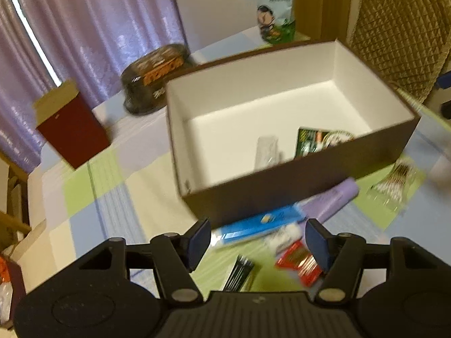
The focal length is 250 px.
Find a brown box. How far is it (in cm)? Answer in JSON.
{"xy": [226, 103], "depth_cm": 49.2}
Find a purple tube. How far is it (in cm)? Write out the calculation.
Pixel: (327, 203)
Opposite edges: (315, 196), (333, 215)
Span in pixels = sqrt((333 - 315)^2 + (215 - 196)^2) = 26 px
True span ≈ 3.9 cm
Distance = focal length * true span / span in pixels = 250 * 3.9 / 26 = 37.5 cm
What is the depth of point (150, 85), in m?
0.48
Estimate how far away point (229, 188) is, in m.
0.28
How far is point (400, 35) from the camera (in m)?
0.75
